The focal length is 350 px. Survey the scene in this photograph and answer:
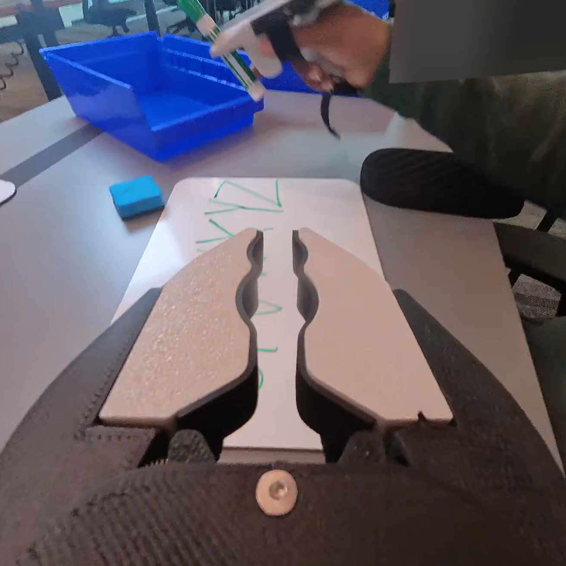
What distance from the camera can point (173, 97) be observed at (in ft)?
2.118

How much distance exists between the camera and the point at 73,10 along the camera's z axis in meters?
4.572

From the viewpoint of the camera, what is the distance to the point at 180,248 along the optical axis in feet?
1.131

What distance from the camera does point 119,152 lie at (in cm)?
49.1

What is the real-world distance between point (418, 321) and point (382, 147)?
1.597ft

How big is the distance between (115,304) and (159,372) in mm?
250

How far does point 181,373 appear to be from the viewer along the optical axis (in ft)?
0.240

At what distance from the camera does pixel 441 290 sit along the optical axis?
0.310 metres

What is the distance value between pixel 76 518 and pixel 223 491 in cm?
2.0

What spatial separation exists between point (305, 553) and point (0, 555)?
4.1 centimetres

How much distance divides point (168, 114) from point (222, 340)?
628 mm

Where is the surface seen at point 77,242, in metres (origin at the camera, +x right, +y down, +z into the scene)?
(-0.211, -0.043, 0.349)

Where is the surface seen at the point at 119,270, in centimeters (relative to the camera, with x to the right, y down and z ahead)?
(-15.4, -1.4, 32.2)

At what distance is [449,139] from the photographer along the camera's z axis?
1.187 feet

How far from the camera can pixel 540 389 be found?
0.815ft

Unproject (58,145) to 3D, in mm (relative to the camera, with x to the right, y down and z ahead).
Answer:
(-343, -212, 506)

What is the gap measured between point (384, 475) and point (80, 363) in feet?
0.205

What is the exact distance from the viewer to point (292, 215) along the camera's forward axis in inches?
15.14
